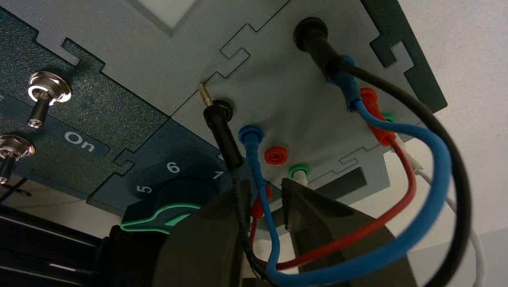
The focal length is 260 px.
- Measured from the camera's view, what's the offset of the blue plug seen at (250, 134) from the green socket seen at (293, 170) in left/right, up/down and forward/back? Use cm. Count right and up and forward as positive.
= (-2.7, 2.2, -2.4)
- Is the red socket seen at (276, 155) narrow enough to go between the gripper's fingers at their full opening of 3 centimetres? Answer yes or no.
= Yes.
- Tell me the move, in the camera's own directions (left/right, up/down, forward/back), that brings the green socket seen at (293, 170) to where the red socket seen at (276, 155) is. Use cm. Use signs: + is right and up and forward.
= (-1.2, 0.9, -0.7)
